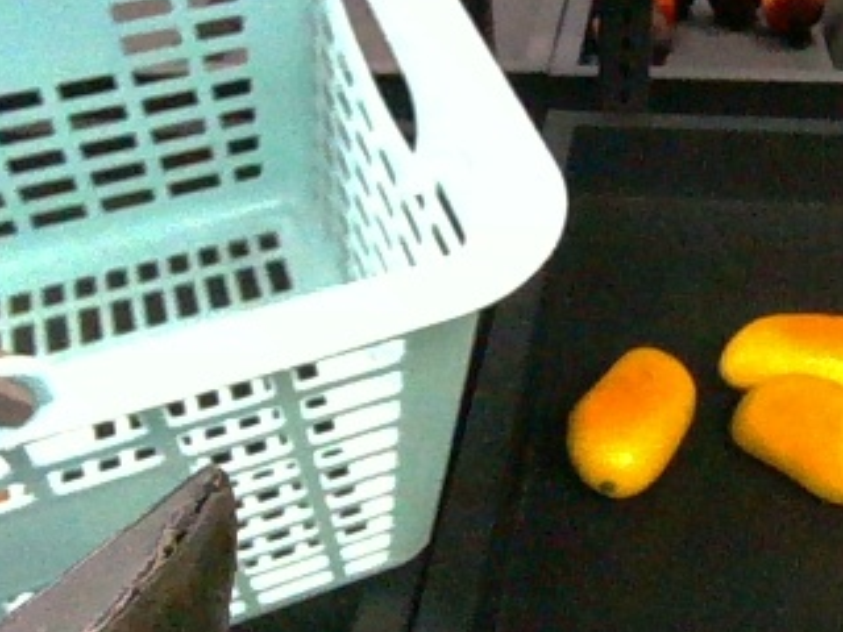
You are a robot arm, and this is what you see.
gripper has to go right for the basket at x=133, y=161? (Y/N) N
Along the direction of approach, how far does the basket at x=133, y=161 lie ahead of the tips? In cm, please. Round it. 35 cm
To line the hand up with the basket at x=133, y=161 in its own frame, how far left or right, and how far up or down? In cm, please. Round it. left: 21 cm and down: 12 cm
